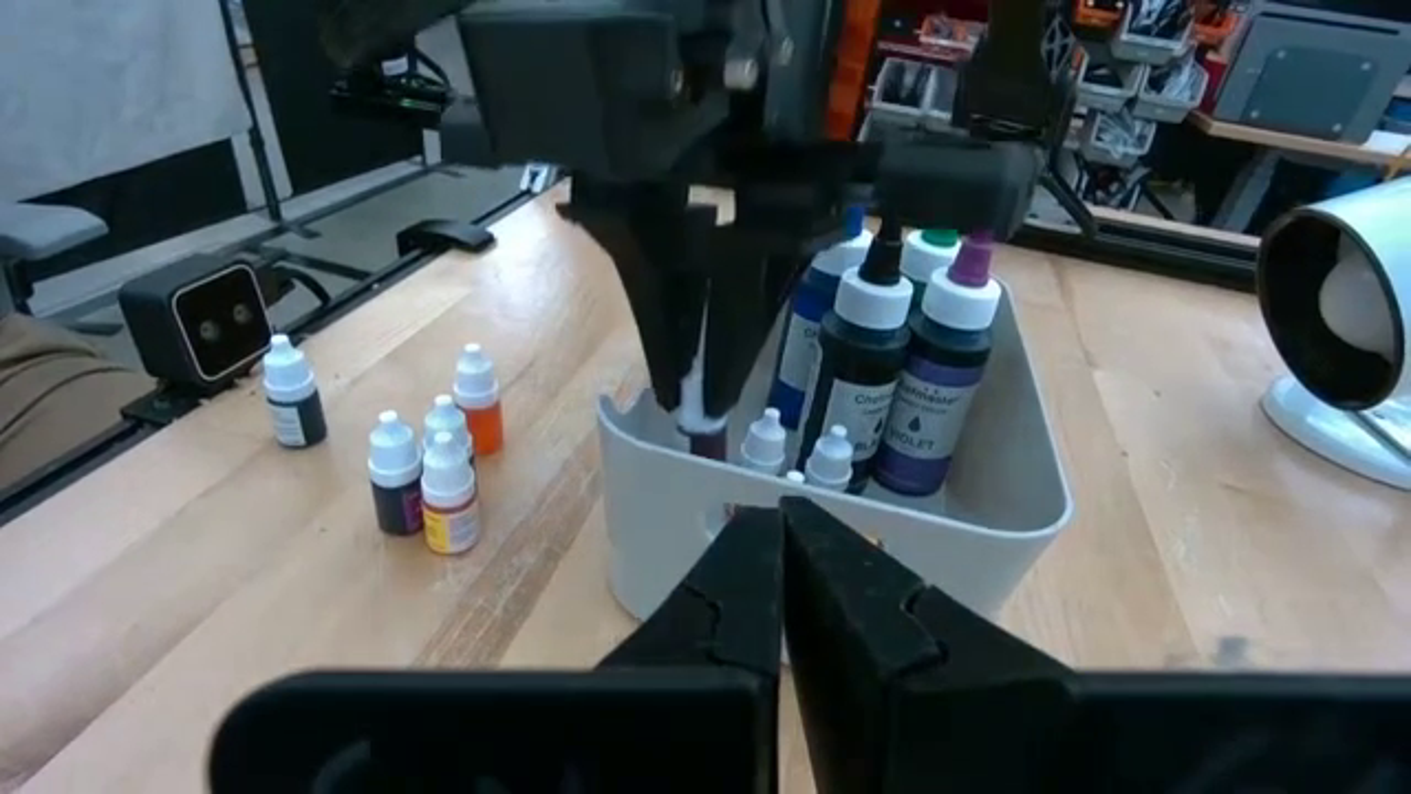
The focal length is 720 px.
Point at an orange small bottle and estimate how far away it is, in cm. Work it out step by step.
Location: (477, 387)
Edges: (469, 344), (485, 456)
Span in pixels = √((485 − 469)² + (456 − 344)²) = 113 px
Physical span ≈ 4.9 cm
Distance = focal length × physical span ÷ span in pixels = 720 × 4.9 ÷ 113 = 31.2 cm
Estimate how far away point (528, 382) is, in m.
0.358
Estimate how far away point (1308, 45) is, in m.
1.651
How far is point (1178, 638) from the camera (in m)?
0.265
